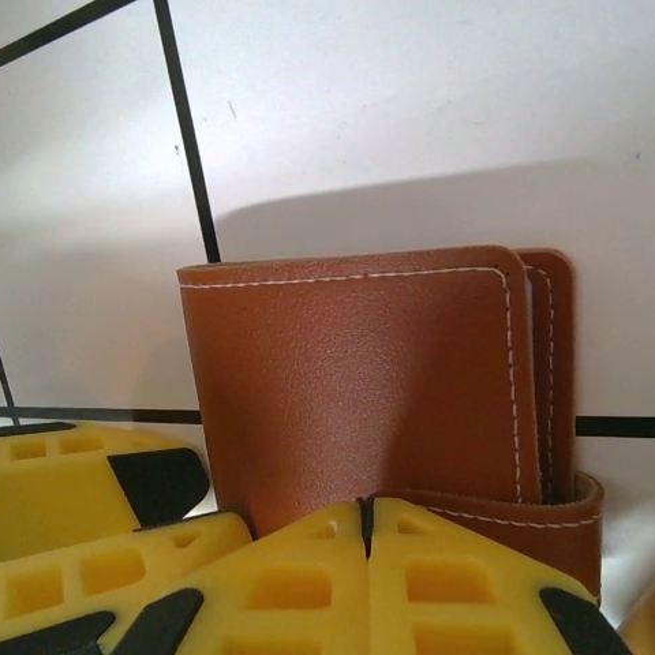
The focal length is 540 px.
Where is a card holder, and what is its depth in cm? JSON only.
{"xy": [407, 375], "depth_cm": 9.1}
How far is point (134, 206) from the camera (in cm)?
13.3
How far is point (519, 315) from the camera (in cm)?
8.2
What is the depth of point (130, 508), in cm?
13.8
